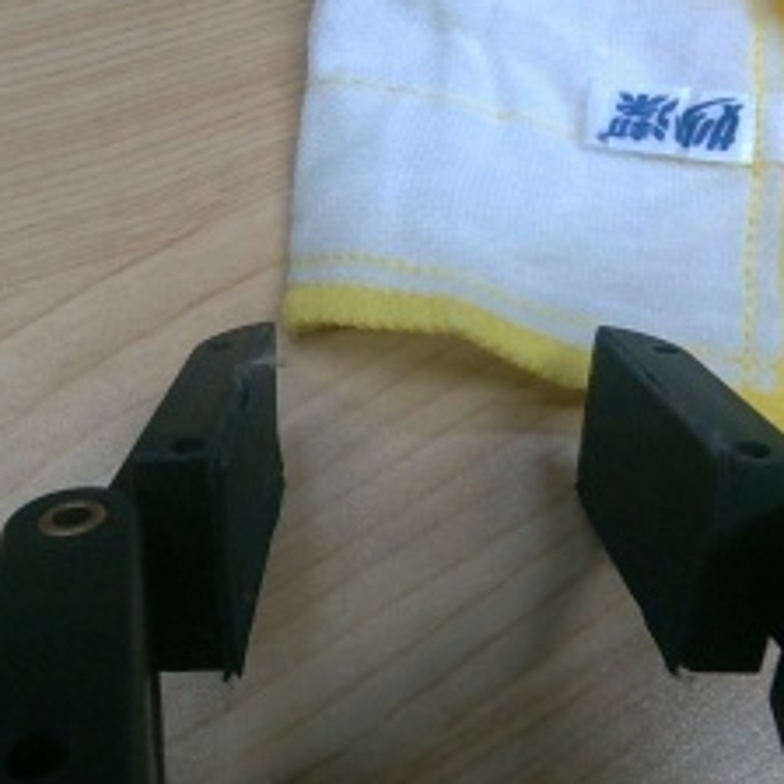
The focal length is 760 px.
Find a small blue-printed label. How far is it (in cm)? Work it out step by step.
Position in the image: (687, 124)
Endpoints: (590, 115), (747, 129)
Span in pixels = √((747 − 590)² + (129 − 115)²) = 158 px
True span ≈ 2.6 cm
Distance from the camera = focal length × true span ÷ span in pixels = 760 × 2.6 ÷ 158 = 12.5 cm
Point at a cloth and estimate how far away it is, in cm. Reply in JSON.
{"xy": [568, 148], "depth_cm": 12.7}
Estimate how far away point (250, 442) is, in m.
0.081
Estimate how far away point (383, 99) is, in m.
0.130
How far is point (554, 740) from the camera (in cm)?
9.2
